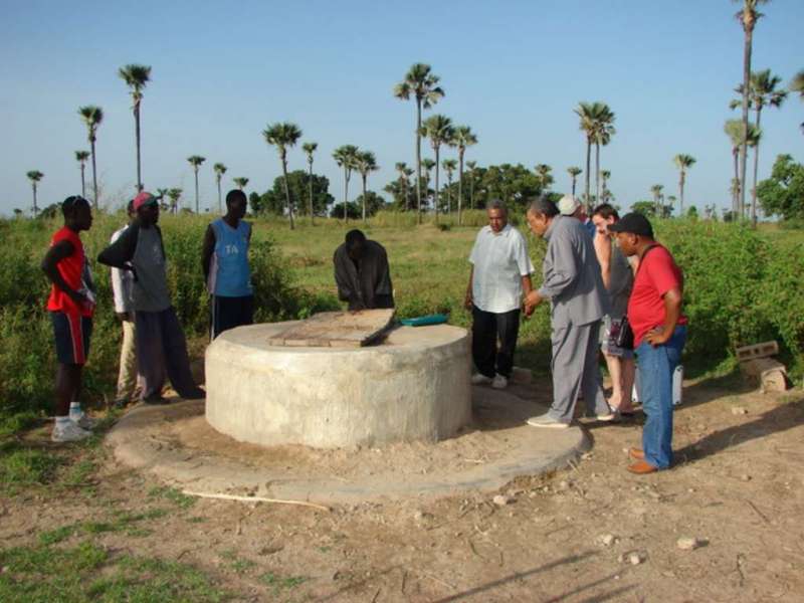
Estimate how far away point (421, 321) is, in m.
5.500
